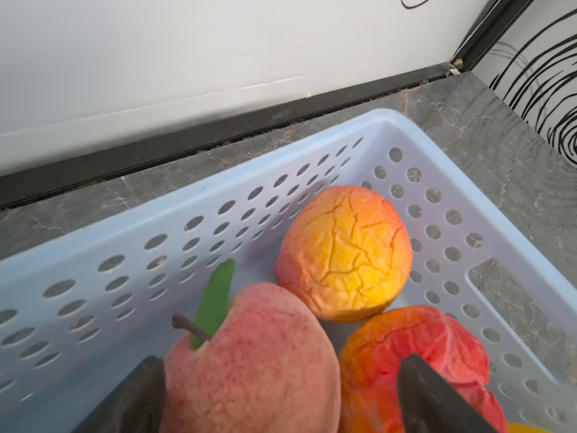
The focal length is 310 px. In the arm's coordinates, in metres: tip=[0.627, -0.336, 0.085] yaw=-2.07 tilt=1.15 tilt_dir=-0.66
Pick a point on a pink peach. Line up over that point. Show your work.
Pink peach: at (252, 392)
Where the gripper would land: (270, 373)
Error right in the picture ~ -0.006 m
Error up in the picture ~ -0.006 m
Picture right, in the arm's axes = (cos(yaw), sin(yaw)) = (cos(-2.07), sin(-2.07)) = (-0.479, -0.878)
Picture up, in the arm's axes = (-sin(yaw), cos(yaw)) = (0.878, -0.479)
Move = error right * picture right + error up * picture up = -0.006 * (-0.479, -0.878) + (-0.006) * (0.878, -0.479) = (-0.002, 0.008) m
Target = tip + move = (0.627, -0.336) + (-0.002, 0.008) = (0.625, -0.328) m
Length of the move = sqrt((-0.002)**2 + 0.008**2) = 0.008 m
Lined up already (within 0.02 m)? 0.008 < 0.02, so yes
